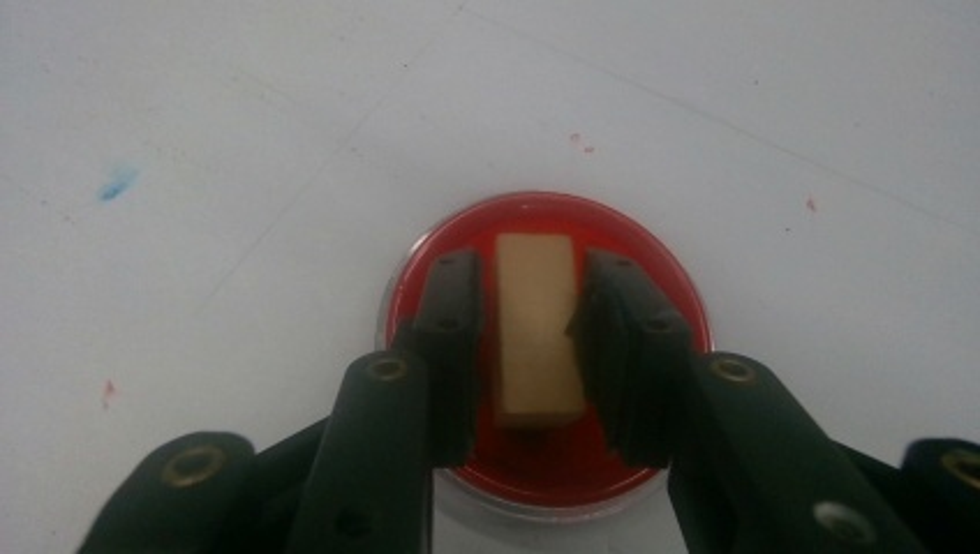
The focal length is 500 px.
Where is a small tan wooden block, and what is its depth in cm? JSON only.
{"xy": [539, 402], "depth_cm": 8.3}
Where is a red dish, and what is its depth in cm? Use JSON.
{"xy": [546, 467], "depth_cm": 10.4}
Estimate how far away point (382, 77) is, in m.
0.165
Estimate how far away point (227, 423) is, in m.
0.119
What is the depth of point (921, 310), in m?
0.142
